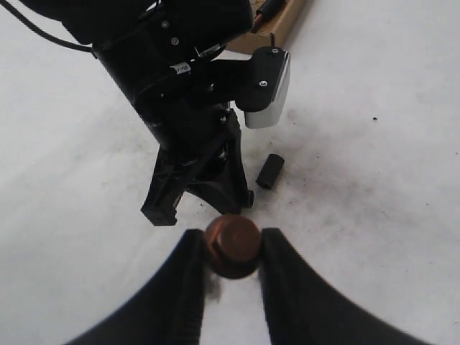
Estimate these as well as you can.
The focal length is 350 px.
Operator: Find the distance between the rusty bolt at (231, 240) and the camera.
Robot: 10.6 centimeters
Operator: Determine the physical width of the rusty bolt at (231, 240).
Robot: 1.7 centimeters
